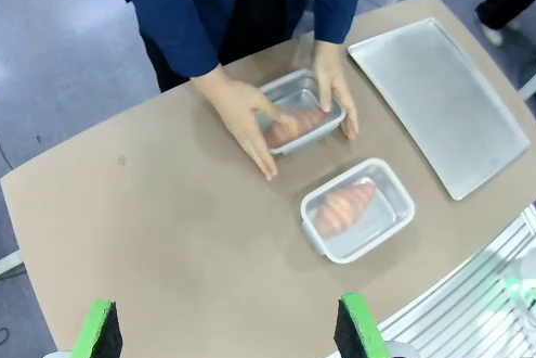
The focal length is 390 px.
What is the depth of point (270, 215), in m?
0.706
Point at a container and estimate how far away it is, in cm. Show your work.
Location: (391, 211)
Opposite edges: (333, 178), (377, 245)
Apparent span = √((377 - 333)² + (245 - 178)²) = 80 px
True span ≈ 13.8 cm
Depth = focal length · true span / apparent span = 390 · 13.8 / 80 = 67.3 cm
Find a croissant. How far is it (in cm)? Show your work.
Location: (344, 205)
Opposite edges: (330, 192), (357, 220)
Apparent span = √((357 - 330)² + (220 - 192)²) = 39 px
True span ≈ 7.0 cm
Depth = focal length · true span / apparent span = 390 · 7.0 / 39 = 70.0 cm
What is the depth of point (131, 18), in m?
1.972
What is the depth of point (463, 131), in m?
0.758
